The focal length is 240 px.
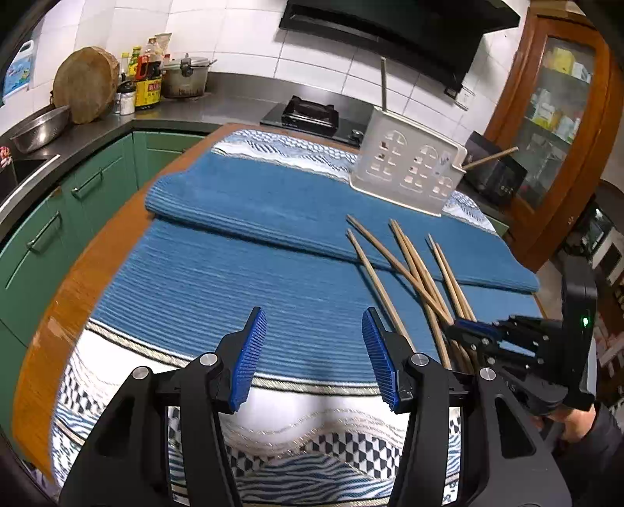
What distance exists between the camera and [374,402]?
0.160m

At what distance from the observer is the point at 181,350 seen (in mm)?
151

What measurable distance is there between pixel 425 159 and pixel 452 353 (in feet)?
0.956

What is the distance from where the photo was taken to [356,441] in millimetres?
133

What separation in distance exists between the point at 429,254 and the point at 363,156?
0.184m

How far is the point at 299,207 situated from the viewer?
312mm

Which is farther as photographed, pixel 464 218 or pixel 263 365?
pixel 464 218

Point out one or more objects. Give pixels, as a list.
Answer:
- patterned white cloth (117, 374)

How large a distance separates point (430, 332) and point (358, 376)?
0.339 feet

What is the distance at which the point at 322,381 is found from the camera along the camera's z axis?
166mm

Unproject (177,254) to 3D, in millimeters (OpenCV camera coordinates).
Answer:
(-137, 2, 213)

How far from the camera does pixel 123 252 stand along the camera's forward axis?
0.636 feet

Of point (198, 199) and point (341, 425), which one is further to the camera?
point (198, 199)

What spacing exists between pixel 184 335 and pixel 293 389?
0.093 m

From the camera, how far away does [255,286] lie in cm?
21.4

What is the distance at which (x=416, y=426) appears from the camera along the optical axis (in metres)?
0.048

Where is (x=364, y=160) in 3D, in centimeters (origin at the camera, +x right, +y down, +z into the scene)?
(8.0, -14.9, 36.4)
